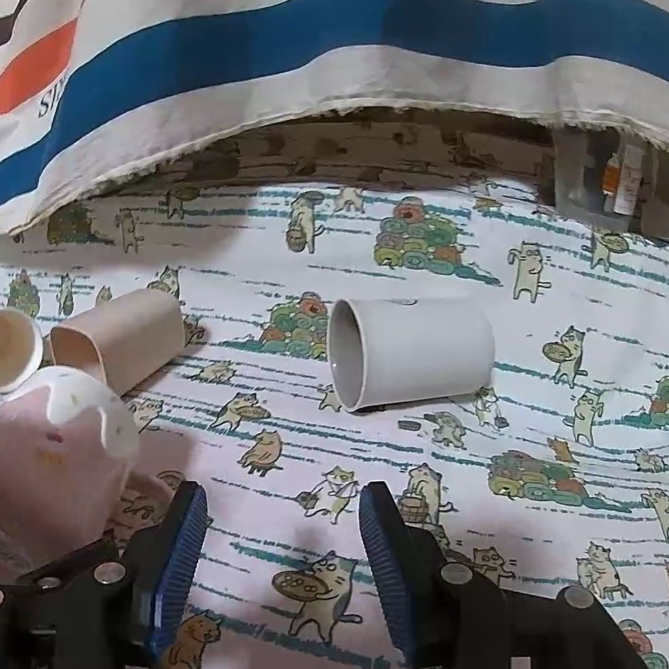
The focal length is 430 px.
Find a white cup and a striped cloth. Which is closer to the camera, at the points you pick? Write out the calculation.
White cup: pixel (389, 351), depth: about 26.5 cm
Striped cloth: pixel (47, 58), depth: about 31.5 cm
Comparison: 26.5 < 31.5
Answer: white cup
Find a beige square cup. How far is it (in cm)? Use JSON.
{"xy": [120, 342], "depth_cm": 30.3}
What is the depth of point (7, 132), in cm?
36.9
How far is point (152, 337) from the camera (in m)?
0.335
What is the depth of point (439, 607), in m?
0.070
